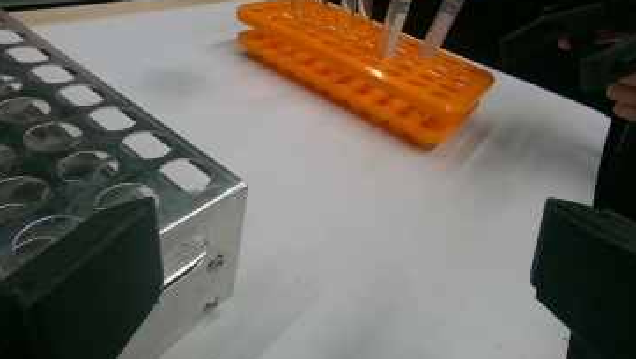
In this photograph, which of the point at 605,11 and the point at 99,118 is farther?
the point at 605,11

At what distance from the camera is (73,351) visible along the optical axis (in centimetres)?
5.9

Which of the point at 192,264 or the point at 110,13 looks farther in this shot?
the point at 110,13

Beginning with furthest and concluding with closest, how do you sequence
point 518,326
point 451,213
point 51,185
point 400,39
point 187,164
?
point 400,39, point 451,213, point 518,326, point 187,164, point 51,185

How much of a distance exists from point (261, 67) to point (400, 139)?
0.535 feet

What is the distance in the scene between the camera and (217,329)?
17.2cm

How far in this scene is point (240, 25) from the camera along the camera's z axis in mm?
476

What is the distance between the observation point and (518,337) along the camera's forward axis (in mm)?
204

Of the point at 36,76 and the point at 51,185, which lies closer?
the point at 51,185

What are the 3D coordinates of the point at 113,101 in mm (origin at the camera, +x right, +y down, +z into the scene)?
(-91, -35, 167)

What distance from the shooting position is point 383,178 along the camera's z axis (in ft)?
0.952

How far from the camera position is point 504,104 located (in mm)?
453

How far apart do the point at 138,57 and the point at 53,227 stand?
295mm

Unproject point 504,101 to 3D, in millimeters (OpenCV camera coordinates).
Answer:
(224, -94, 462)

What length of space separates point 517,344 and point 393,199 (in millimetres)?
114

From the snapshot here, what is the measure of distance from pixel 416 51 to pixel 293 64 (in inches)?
4.89

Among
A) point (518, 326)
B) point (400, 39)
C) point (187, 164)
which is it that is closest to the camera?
point (187, 164)

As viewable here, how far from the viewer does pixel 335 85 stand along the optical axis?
0.351 m

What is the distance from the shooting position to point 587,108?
1.626 feet

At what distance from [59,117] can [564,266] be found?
0.568 ft

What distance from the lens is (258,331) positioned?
0.574 ft

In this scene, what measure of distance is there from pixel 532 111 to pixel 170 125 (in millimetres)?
404

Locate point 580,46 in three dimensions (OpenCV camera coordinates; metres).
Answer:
(0.224, -0.113, 0.329)
